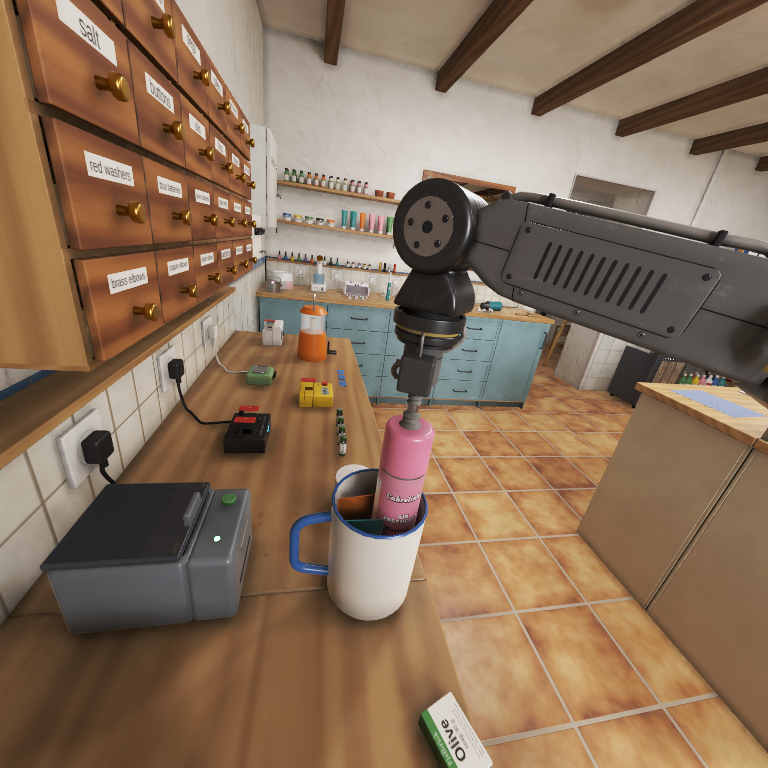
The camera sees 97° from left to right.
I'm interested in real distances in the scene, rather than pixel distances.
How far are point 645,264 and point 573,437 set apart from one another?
9.998 feet

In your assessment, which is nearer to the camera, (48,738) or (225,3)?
(48,738)

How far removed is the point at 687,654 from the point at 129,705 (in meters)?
1.852

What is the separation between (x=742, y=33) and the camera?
169.5 cm

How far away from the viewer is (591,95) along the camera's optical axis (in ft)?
8.226

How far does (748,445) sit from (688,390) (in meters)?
0.430

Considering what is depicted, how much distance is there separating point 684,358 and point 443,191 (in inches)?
7.84

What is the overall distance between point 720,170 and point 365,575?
4.821 meters

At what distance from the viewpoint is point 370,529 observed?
39.4 cm

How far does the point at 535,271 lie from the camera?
243 millimetres

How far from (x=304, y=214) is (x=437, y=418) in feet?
6.521

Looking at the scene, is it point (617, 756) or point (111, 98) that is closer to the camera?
point (111, 98)

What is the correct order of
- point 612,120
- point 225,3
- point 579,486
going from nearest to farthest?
point 225,3 → point 579,486 → point 612,120

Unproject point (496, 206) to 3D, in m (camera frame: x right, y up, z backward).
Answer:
(0.082, 0.130, -0.246)

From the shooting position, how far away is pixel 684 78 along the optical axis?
84.16 inches

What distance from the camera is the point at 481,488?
206.9 cm

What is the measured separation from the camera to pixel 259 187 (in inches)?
69.74

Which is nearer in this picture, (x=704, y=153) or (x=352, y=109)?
(x=352, y=109)

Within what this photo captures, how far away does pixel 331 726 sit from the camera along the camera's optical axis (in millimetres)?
328

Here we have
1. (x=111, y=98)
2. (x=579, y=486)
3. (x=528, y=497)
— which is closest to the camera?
(x=111, y=98)

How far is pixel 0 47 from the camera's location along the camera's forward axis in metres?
0.246

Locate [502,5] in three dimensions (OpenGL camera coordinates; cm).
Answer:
(56.9, 181.7, -161.2)

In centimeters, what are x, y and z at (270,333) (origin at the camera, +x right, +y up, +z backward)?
(-44.3, 19.7, -131.0)
